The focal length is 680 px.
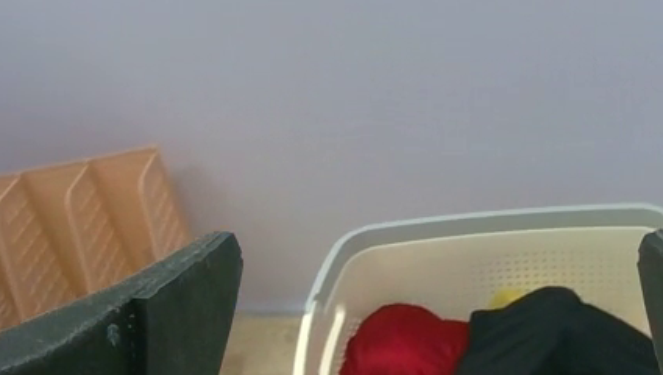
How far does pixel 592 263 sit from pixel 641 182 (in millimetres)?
121

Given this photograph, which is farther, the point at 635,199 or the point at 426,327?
the point at 635,199

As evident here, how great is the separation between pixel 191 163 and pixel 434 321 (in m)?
0.38

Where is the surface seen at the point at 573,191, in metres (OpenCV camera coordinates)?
(0.288, 0.005, 0.771)

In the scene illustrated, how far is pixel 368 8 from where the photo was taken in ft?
2.40

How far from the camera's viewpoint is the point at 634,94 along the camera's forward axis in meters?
0.69

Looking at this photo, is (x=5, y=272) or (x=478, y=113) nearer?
(x=478, y=113)

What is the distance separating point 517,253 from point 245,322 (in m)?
0.42

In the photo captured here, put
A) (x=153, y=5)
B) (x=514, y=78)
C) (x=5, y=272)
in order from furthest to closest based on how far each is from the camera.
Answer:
(x=5, y=272)
(x=153, y=5)
(x=514, y=78)

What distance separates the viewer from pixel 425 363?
0.67 metres

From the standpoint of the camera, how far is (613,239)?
2.262ft

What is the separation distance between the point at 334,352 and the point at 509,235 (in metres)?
0.23

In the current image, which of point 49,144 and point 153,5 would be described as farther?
point 49,144

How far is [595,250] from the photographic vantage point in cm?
70.3

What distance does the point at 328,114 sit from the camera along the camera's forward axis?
2.654ft

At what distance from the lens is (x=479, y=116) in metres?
0.76

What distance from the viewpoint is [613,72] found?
2.253ft

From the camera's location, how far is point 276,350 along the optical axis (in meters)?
0.90

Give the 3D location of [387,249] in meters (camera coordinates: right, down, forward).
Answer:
(0.064, 0.068, 0.746)

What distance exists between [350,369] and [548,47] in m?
0.39

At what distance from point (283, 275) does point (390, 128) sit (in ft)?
0.93

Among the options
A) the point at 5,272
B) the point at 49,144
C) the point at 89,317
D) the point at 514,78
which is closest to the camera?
the point at 89,317

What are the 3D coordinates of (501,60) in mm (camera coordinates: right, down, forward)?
(186, -139, 716)
